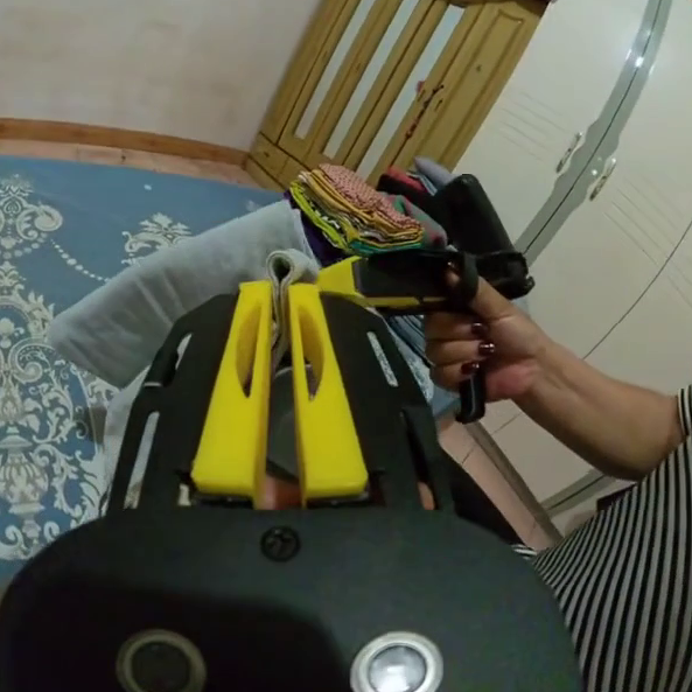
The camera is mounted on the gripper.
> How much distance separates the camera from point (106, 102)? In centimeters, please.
168.3 cm
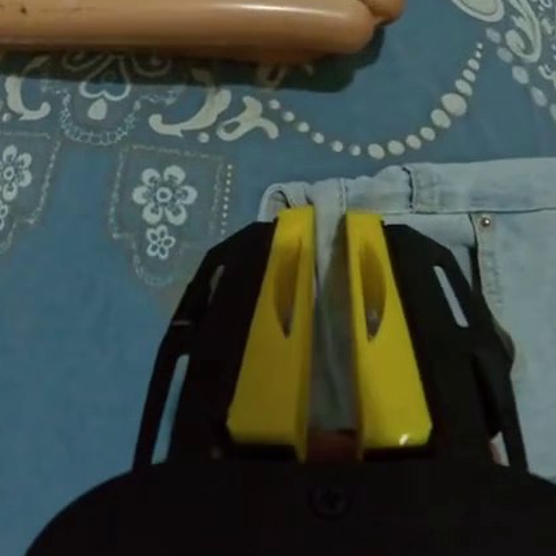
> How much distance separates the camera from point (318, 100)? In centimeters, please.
24.8 cm
